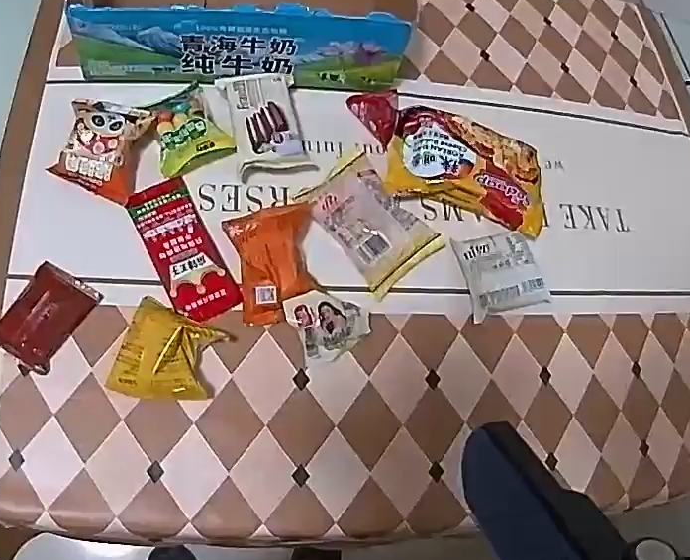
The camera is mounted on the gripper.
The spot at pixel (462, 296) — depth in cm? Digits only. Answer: 55.6
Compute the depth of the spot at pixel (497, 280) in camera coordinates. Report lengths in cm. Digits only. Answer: 54.5
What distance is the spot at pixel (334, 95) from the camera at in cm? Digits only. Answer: 60.3
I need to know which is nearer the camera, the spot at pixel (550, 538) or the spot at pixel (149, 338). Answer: spot at pixel (550, 538)
